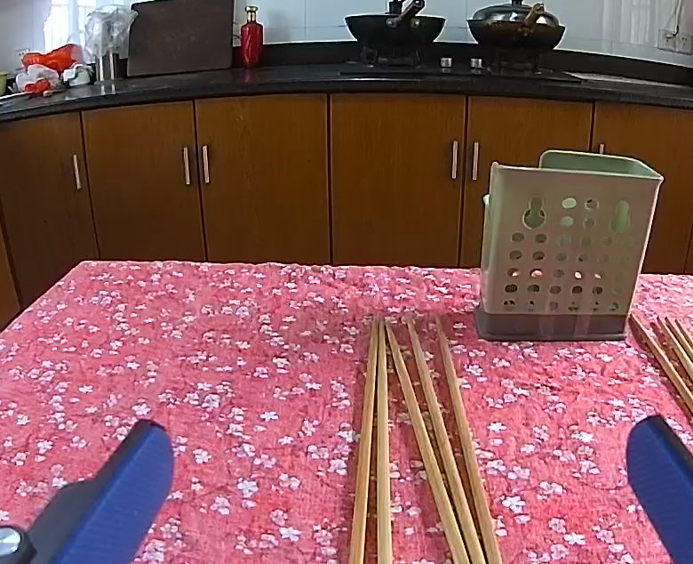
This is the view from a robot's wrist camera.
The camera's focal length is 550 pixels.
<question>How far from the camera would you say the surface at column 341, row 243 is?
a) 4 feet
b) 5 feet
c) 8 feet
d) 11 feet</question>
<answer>b</answer>
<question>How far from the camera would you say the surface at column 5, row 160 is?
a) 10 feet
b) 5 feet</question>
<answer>b</answer>
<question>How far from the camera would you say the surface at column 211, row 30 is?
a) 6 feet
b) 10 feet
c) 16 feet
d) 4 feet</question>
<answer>a</answer>
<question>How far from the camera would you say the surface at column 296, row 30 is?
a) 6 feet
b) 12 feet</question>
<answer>a</answer>
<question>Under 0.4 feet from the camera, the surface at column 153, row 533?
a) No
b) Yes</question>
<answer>a</answer>
